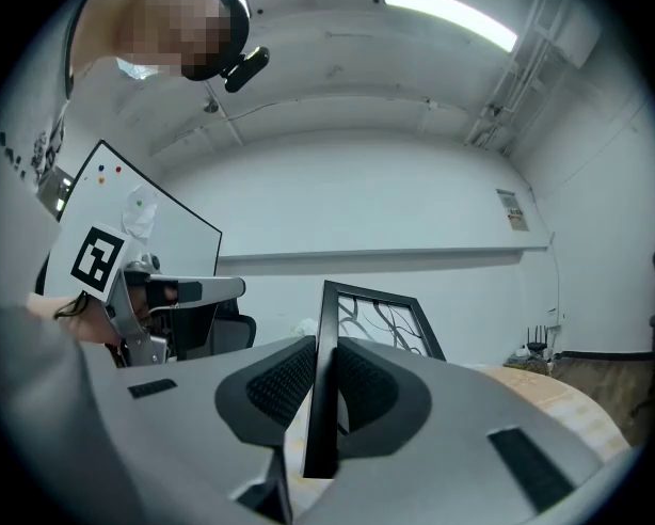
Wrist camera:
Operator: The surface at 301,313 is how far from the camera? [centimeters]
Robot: 124.8 centimeters
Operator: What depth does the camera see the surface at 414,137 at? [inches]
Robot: 58.1 inches
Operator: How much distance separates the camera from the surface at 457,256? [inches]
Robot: 47.8 inches
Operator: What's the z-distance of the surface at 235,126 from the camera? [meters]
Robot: 1.450 meters
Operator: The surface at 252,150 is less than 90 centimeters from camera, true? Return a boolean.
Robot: false
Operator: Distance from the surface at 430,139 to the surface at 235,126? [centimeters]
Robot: 238.1 centimeters
